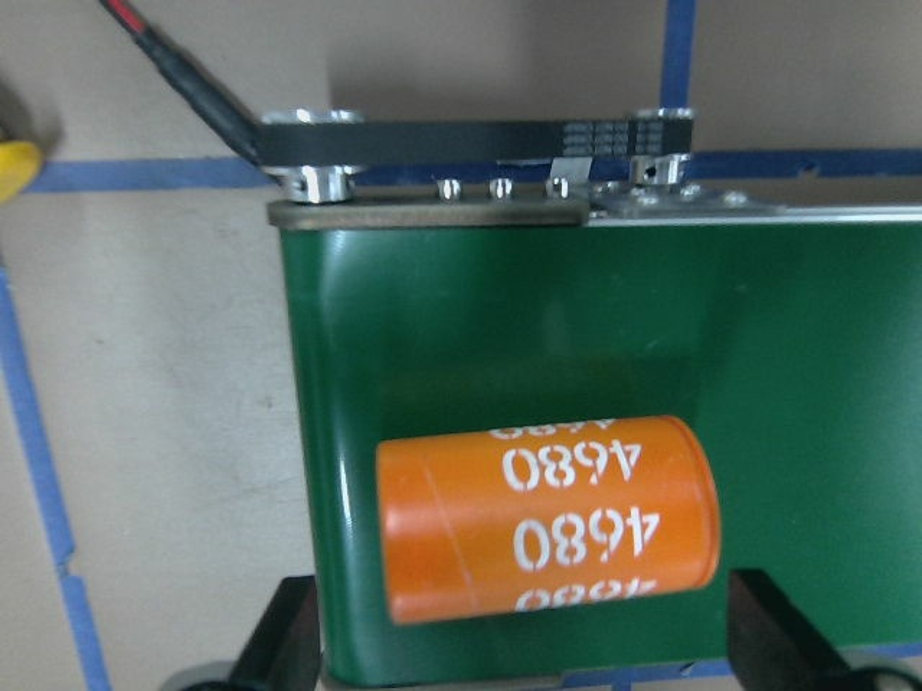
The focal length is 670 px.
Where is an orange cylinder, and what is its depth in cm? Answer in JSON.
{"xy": [516, 518], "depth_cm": 15.7}
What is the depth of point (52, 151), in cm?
22.0
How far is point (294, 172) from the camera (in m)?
0.163
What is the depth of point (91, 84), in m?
0.214
